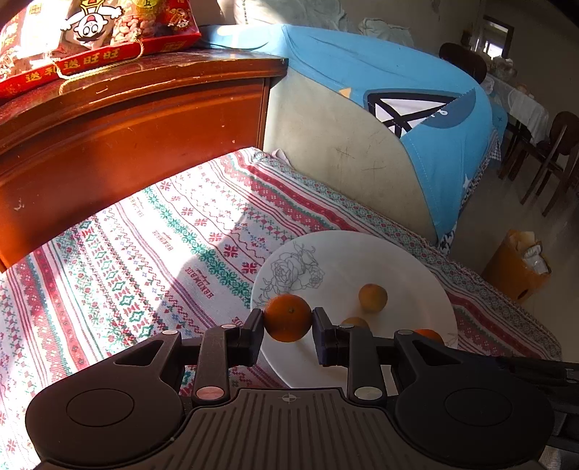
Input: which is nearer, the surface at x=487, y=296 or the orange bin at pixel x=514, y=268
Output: surface at x=487, y=296
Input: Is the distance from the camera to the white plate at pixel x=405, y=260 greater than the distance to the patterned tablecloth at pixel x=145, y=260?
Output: yes
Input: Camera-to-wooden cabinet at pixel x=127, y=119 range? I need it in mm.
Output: 233
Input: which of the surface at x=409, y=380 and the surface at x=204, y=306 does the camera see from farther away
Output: surface at x=204, y=306
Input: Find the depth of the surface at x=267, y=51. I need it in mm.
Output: 344
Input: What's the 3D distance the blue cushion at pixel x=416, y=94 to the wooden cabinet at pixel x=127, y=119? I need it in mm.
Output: 324
